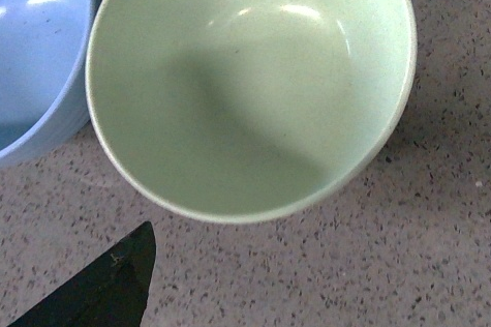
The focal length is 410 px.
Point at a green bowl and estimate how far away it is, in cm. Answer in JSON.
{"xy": [251, 53], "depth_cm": 22.0}
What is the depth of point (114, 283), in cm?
7.8
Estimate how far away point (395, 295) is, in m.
0.19
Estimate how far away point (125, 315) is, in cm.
8.4
